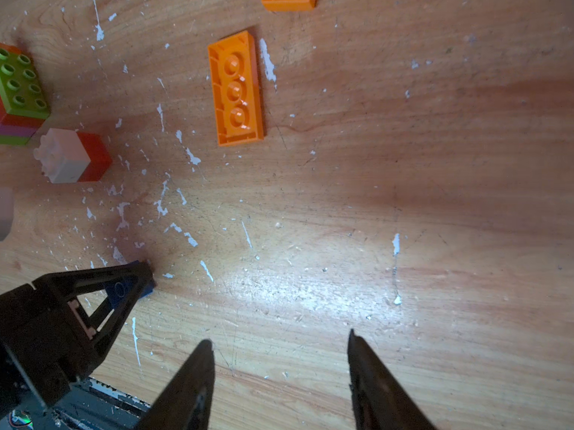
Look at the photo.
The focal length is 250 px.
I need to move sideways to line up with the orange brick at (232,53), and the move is 0.035 metres left.
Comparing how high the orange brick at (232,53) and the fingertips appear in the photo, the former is higher.
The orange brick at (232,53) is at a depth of 0.170 metres.
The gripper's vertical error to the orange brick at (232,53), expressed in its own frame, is 0.099 metres up.
